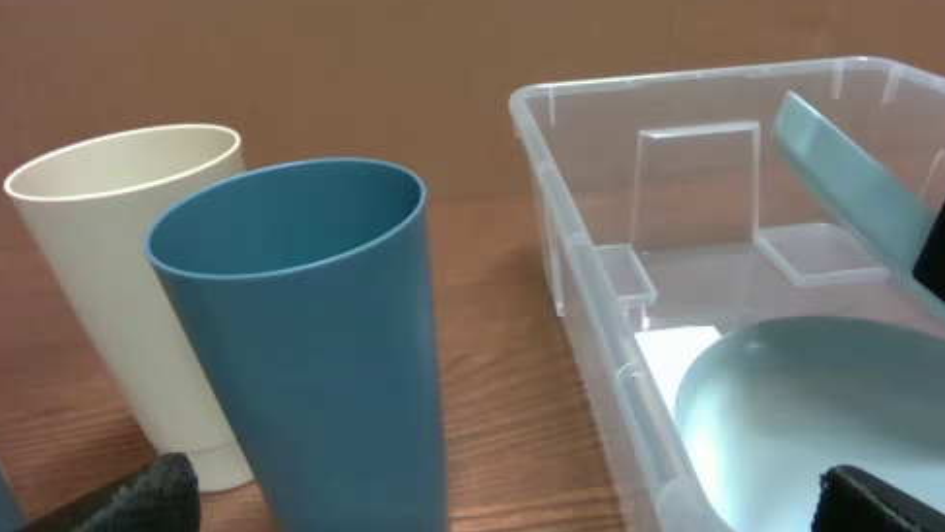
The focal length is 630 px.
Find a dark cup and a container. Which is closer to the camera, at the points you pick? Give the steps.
Dark cup: pixel (326, 263), depth ≈ 17.3 cm
Container: pixel (701, 255), depth ≈ 49.0 cm
Depths: 17.3 < 49.0
Answer: dark cup
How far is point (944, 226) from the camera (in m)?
0.19
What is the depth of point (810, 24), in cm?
58.8
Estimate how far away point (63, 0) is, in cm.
50.5
